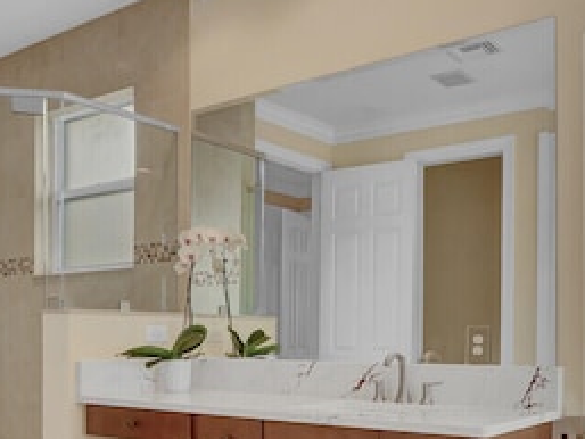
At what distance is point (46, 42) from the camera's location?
4.17m

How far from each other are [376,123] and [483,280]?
70 cm

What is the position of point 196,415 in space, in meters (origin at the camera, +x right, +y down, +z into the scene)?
(-0.31, 0.65, 2.49)

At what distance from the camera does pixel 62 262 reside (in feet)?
10.1

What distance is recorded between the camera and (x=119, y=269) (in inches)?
126

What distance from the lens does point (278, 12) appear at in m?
3.12

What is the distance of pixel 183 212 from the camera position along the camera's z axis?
3.37 metres

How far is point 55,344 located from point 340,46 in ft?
5.05

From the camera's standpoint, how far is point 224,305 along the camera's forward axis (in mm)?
3158

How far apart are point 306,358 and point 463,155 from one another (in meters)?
0.95

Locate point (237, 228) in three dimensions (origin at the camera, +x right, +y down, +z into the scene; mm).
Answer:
(-212, 43, 3090)

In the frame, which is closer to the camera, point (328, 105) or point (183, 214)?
point (328, 105)

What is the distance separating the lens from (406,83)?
2.64m

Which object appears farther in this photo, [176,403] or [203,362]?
[203,362]

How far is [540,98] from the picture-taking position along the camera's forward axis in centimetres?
234

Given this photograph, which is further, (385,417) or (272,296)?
(272,296)

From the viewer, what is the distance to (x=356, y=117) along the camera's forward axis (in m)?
2.75

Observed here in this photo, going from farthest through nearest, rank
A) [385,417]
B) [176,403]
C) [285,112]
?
[285,112] > [176,403] > [385,417]

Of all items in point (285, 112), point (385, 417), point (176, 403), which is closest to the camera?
point (385, 417)

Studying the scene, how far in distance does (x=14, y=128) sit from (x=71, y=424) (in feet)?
3.99

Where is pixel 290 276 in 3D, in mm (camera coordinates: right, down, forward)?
(-2, 221, 2876)

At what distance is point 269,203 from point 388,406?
979mm

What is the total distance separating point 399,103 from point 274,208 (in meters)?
0.65
